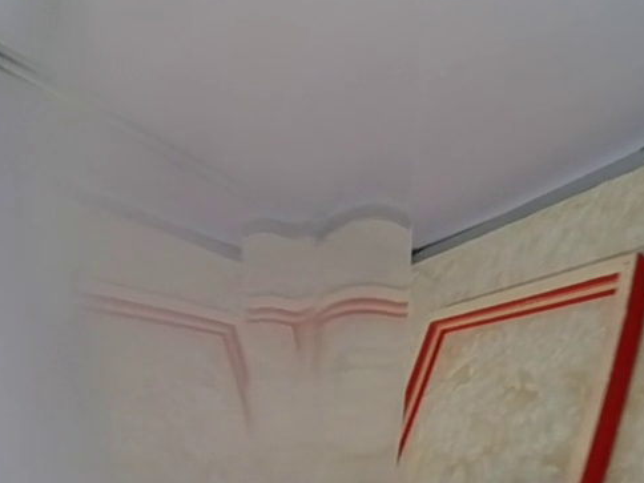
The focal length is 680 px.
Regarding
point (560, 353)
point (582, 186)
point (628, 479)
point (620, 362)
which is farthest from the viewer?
point (582, 186)

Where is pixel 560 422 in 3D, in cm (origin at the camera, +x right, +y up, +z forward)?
(19.1, -14.3, 51.5)

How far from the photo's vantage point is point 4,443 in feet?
2.796

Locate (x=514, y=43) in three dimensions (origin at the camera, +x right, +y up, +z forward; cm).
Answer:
(17.1, 17.6, 58.2)

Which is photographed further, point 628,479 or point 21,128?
point 21,128

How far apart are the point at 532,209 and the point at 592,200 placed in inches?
4.49

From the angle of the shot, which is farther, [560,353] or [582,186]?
[582,186]

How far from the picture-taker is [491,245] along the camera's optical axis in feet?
2.588

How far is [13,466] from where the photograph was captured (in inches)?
33.40

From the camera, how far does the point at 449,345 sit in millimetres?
760

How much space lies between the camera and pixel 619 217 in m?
0.582

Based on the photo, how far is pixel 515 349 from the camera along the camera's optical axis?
631 mm

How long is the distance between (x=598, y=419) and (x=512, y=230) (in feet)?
1.026

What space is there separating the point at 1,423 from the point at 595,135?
0.821 m

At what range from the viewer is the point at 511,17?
0.557 m

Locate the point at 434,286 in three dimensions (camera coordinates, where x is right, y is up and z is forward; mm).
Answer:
(147, -59, 882)

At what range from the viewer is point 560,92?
0.610 m

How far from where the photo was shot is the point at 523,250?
2.340 feet

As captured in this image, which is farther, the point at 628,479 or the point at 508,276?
the point at 508,276

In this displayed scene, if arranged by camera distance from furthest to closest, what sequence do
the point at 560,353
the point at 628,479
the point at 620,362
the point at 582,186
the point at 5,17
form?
the point at 5,17 → the point at 582,186 → the point at 560,353 → the point at 620,362 → the point at 628,479

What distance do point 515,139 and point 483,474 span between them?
34.2 cm

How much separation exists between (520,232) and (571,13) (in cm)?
27.5
